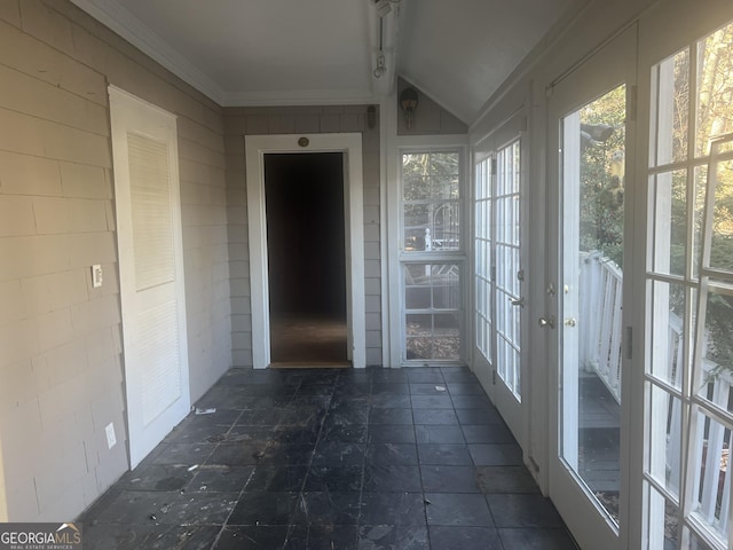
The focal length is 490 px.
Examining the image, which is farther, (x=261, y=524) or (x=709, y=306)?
(x=261, y=524)

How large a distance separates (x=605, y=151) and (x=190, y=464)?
2.70 m

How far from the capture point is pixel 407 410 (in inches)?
143

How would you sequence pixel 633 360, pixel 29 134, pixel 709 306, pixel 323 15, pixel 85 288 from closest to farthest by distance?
pixel 709 306 < pixel 633 360 < pixel 29 134 < pixel 85 288 < pixel 323 15

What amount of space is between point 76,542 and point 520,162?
2910 mm

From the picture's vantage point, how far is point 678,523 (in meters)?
1.36

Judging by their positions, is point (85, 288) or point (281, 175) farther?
point (281, 175)

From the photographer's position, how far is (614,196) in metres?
1.78

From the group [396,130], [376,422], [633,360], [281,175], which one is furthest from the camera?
[281,175]

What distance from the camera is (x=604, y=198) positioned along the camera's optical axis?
1.87 meters

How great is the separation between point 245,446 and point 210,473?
0.36 meters

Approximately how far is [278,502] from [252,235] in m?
2.73

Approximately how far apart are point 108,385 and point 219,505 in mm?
869

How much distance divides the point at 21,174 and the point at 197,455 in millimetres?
1848

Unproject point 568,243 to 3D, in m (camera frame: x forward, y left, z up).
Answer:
(2.21, -0.91, 0.14)

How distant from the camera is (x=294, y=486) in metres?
2.62

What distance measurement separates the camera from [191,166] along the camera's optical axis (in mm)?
3830

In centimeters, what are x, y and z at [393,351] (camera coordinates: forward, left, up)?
(470, -26, -73)

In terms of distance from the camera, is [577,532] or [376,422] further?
[376,422]

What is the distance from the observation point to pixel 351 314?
4723 mm

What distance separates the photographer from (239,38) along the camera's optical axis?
323 centimetres

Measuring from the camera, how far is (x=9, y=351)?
192 cm

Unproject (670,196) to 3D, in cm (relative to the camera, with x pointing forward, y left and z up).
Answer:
(140, -87, 22)
